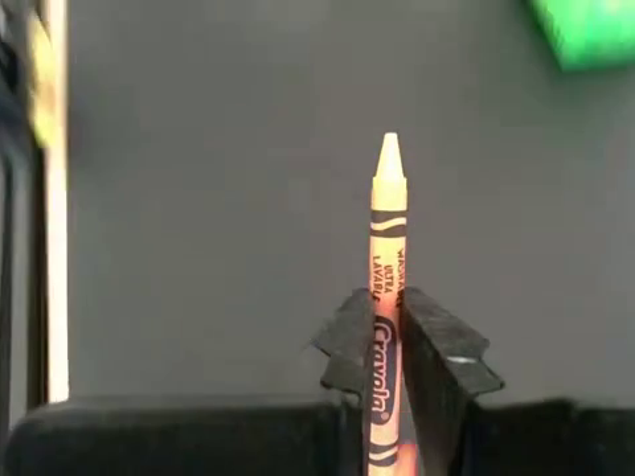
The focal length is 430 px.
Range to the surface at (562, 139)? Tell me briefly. It's about 0.259 m away.
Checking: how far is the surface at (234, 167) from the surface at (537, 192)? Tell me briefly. Roughly 0.180 m in a straight line.
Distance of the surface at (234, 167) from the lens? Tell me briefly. 0.257 m or so.
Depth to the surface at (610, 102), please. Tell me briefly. 0.269 m from the camera.
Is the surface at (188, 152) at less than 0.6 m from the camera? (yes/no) Yes.
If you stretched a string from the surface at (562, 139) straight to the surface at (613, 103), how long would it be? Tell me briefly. approx 0.050 m
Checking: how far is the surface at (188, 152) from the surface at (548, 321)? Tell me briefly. Just about 0.223 m.
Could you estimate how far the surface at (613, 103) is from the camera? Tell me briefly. Somewhere near 0.269 m.
